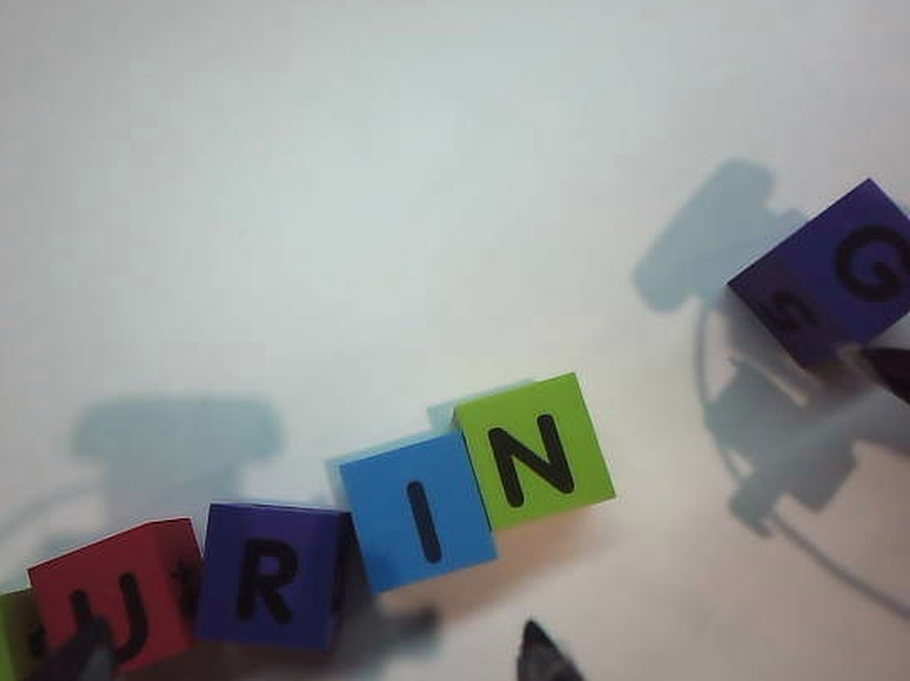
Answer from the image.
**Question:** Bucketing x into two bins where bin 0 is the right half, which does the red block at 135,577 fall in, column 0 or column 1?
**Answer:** Column 1

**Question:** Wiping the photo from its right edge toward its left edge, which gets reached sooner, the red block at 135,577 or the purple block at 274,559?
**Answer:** The purple block

